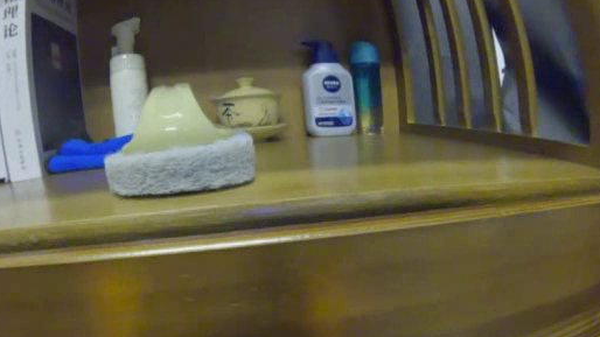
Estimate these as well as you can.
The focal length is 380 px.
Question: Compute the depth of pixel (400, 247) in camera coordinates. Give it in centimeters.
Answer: Estimated at 13.0 centimeters.

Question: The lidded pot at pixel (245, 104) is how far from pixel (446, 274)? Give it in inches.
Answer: Looks like 12.3 inches.

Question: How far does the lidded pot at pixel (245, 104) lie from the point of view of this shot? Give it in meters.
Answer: It's about 0.399 meters away.

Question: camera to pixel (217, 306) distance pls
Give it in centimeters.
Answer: 11.8 centimeters, roughly.

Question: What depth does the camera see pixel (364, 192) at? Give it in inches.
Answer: Around 5.5 inches.

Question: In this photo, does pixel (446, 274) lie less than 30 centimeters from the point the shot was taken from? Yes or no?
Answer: yes

